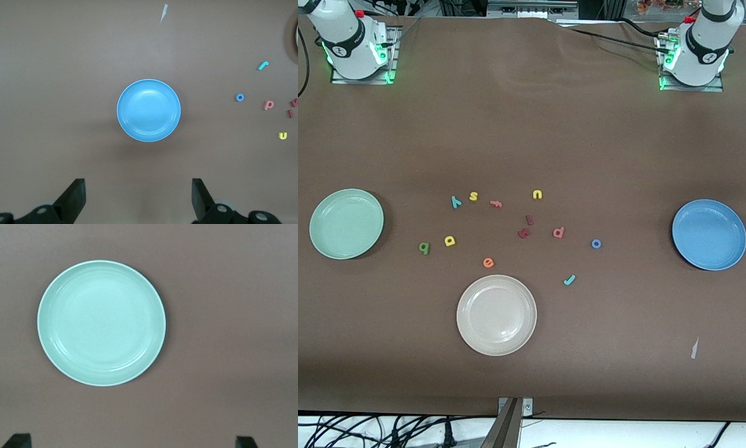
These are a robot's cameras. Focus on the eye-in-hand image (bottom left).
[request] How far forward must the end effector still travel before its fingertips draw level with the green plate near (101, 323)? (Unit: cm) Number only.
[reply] 39.5
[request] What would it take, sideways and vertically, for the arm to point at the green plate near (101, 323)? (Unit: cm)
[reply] left 7.8, up 0.6
